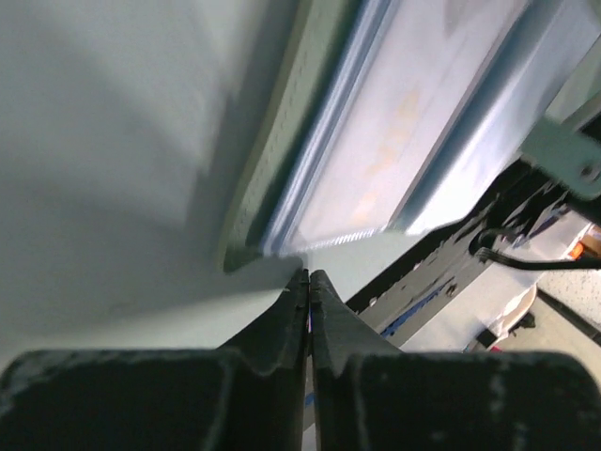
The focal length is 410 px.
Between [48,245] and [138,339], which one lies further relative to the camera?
[138,339]

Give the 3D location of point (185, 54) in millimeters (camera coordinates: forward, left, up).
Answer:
(71, 20, 30)

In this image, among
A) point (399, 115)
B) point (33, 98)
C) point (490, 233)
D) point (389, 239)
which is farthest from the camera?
point (490, 233)

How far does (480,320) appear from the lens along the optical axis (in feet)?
1.853

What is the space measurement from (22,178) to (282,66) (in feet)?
0.169

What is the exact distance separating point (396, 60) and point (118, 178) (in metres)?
0.066

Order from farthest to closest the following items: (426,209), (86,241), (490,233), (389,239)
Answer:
(490,233) → (389,239) → (426,209) → (86,241)

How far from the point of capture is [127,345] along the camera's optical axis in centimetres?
11.2

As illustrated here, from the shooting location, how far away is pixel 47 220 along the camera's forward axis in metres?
0.075

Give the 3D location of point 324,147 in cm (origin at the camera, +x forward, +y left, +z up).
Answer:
(9.7, -0.6, 1.9)

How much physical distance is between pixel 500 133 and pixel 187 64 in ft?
0.424

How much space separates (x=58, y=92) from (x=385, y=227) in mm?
114

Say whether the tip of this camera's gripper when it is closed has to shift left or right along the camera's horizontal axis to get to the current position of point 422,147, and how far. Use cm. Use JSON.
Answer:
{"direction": "right", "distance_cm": 3.6}

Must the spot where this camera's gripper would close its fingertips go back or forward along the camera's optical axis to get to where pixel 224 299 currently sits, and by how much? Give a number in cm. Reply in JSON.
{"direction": "back", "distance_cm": 2.2}

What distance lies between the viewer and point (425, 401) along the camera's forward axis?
31 millimetres

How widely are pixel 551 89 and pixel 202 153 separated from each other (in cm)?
14.9

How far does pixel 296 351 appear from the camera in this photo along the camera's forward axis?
0.287 ft

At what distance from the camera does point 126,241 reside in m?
0.089

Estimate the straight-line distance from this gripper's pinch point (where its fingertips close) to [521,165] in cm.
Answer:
15.9

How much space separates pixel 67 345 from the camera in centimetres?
9.8

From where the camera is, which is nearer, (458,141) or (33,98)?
(33,98)

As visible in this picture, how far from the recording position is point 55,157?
6.9 centimetres

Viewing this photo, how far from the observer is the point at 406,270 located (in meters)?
0.219

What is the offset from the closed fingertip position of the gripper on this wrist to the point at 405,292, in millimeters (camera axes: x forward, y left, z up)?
(91, -60, -21)

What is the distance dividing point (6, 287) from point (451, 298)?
30.5 cm

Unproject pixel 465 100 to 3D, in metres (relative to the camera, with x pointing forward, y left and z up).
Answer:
(0.128, -0.053, 0.040)
